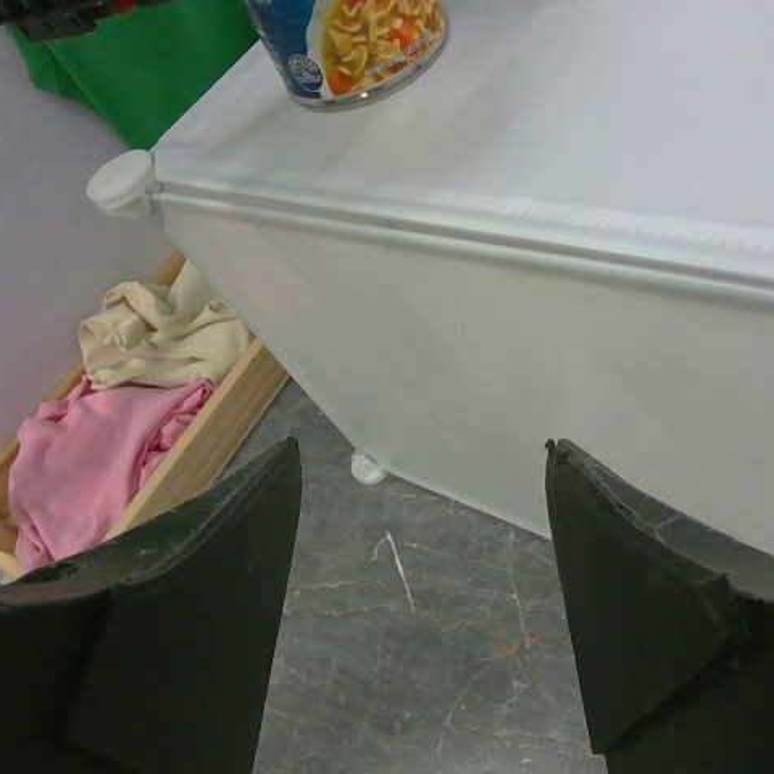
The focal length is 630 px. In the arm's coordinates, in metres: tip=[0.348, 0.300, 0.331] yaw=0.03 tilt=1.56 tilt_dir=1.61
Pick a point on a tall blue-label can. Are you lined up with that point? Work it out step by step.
Tall blue-label can: at (341, 52)
Going straight down, the gripper lands at: (429, 472)
Offset right in the picture ≈ -0.030 m
Offset up in the picture ≈ 0.196 m
Picture right, in the arm's axes = (cos(yaw), sin(yaw)) = (cos(0.03), sin(0.03)) = (1.000, 0.030)
Picture up, in the arm's axes = (-sin(yaw), cos(yaw)) = (-0.030, 1.000)
Move = offset right × picture right + offset up × picture up = -0.030 × (1.000, 0.030) + 0.196 × (-0.030, 1.000) = (-0.036, 0.195) m
New position = tip + move = (0.348, 0.300) + (-0.036, 0.195) = (0.312, 0.495) m
Distance to move = √((-0.036)² + 0.195²) = 0.198 m
Lined up (within 0.02 m)? 0.198 ≥ 0.02, so no
